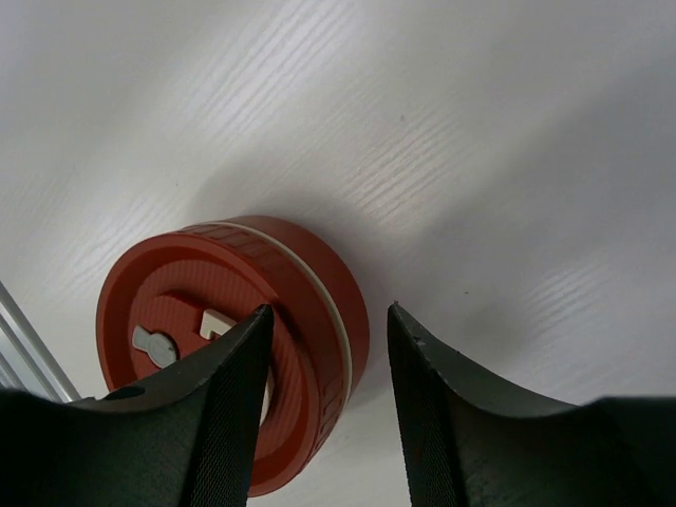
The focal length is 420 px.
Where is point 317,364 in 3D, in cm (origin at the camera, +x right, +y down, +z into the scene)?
(-0.8, 4.0, 15.2)

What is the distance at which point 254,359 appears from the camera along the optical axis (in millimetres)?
116

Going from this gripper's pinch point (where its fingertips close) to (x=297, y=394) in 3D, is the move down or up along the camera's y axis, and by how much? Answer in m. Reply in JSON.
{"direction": "down", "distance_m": 0.032}

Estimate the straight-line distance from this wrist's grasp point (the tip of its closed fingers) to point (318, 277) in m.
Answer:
0.027

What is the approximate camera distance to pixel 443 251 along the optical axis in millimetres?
184

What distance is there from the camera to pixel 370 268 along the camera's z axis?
199 mm

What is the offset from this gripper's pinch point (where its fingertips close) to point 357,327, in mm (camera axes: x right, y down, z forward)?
(13, 12, 40)

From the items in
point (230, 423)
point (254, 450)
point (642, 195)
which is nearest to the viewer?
point (230, 423)

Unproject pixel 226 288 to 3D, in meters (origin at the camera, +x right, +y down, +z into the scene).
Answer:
(-0.044, 0.013, 0.163)

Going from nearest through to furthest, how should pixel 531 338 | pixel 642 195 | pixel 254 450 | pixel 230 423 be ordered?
pixel 230 423, pixel 254 450, pixel 642 195, pixel 531 338

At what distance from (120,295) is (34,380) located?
0.217 metres

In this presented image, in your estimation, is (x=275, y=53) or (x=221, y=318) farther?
(x=275, y=53)

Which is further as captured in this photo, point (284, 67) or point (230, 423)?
point (284, 67)

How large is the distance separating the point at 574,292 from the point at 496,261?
0.033 meters

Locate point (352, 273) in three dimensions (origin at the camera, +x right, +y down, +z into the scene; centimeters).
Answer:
(0.7, 0.8, 20.2)

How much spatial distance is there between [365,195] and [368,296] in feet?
0.160

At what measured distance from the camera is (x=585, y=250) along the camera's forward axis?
164mm

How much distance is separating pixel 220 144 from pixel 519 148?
142 millimetres

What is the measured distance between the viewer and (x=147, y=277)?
0.179m

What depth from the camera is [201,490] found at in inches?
2.83

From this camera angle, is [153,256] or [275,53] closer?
[153,256]

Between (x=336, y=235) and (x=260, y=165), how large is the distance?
2.05 inches

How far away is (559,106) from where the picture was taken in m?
0.155

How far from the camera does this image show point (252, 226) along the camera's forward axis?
0.607 feet

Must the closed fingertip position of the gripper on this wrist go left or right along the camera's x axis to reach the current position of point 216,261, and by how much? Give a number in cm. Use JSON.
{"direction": "left", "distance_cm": 4.4}

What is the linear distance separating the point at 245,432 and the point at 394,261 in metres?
0.110

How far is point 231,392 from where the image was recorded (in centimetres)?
9.1
